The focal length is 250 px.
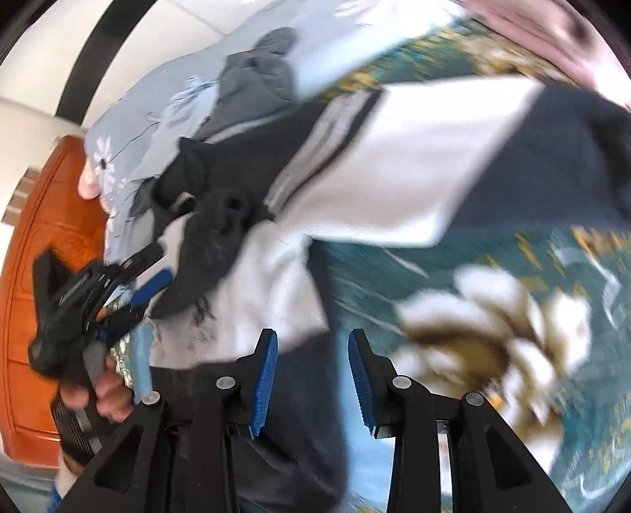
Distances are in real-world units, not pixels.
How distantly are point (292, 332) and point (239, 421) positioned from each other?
0.134m

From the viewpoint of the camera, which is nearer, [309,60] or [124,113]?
[309,60]

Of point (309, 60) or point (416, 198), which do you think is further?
point (309, 60)

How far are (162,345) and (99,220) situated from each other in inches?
40.27

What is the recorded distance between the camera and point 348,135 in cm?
20.8

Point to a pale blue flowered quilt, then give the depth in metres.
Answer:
(157,113), 0.644 metres

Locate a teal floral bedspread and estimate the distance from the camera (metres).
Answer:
(515, 317), 0.115 metres

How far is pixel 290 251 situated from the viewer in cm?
20.5

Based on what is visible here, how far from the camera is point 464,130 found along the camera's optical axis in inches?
5.92

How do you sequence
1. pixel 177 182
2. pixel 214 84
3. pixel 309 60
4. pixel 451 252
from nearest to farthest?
1. pixel 451 252
2. pixel 309 60
3. pixel 177 182
4. pixel 214 84

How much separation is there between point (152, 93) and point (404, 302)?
1060mm

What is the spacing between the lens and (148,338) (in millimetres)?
409

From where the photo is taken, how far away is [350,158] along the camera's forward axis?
0.201 meters

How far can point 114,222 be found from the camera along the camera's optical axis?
2.116ft

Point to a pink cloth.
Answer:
[528,28]

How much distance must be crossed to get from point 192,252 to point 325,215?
0.166 meters

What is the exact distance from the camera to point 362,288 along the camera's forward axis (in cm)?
18.6

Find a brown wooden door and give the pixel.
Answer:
[21,307]

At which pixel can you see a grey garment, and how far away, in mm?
(263,69), 265 mm

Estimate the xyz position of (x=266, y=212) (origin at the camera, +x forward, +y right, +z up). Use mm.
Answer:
(239, -48, 43)

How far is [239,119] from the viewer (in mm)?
299

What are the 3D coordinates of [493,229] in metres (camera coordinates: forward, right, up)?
(0.135, 0.118, 0.019)
